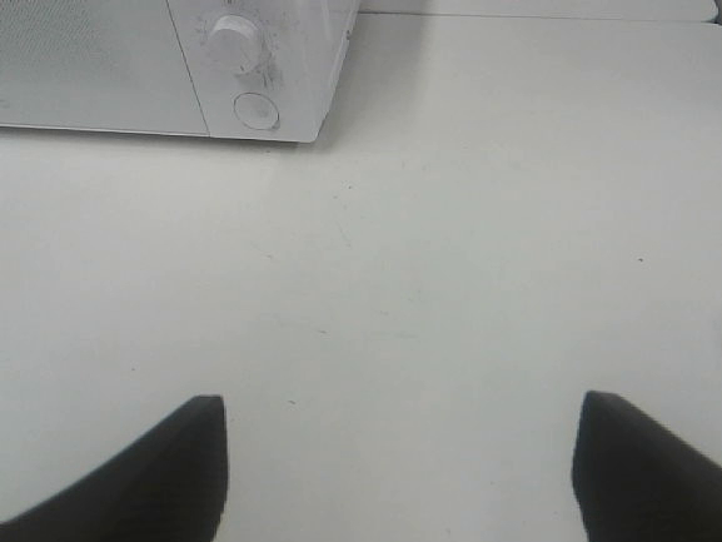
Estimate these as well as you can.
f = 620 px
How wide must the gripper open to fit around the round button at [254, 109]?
35mm
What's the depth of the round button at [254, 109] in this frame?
505mm
